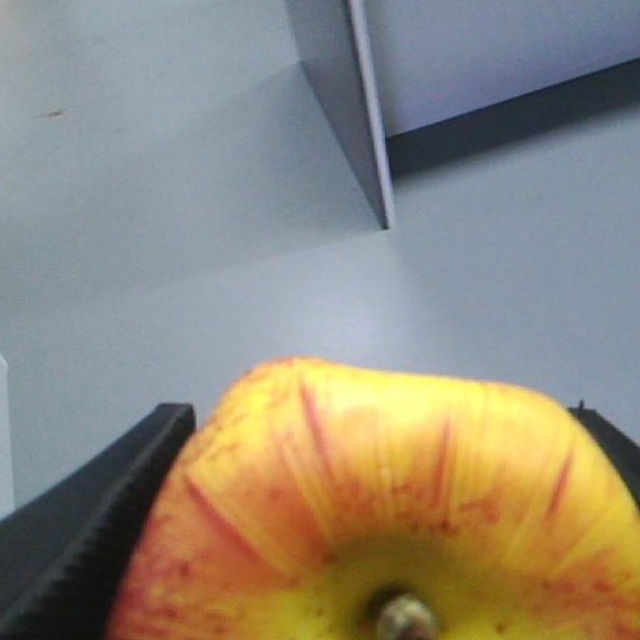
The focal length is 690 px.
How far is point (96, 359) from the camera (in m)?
1.452
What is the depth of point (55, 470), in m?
1.309
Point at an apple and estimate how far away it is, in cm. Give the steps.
Location: (346, 504)
Endpoints: (156, 499), (632, 499)
Span in pixels = 632 - 156 = 476 px
Actual span ≈ 6.2 cm
Depth = focal length · actual span / span in pixels = 690 · 6.2 / 476 = 9.0 cm
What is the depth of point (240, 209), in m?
1.687
